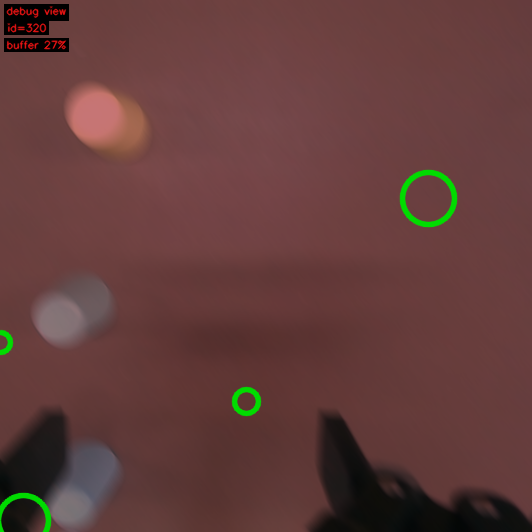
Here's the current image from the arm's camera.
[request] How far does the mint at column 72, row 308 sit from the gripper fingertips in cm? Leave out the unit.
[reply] 34.2
